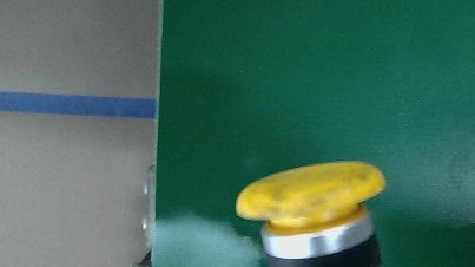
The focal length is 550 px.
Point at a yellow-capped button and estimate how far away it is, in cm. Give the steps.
Location: (301, 199)
Opposite edges: (237, 211), (385, 183)
Apparent size = sqrt((385 - 237)^2 + (211 - 183)^2) = 151 px
True size ≈ 4.3 cm
Distance from the camera = focal length * true size / apparent size = 550 * 4.3 / 151 = 15.7 cm
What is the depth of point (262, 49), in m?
0.212
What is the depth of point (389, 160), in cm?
22.0
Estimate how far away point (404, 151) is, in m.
0.220
